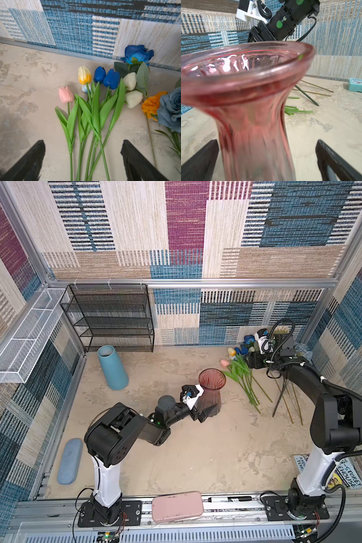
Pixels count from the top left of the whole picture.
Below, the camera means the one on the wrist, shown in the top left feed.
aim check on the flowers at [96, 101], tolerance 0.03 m No
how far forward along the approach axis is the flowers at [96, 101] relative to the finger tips 12.7 cm
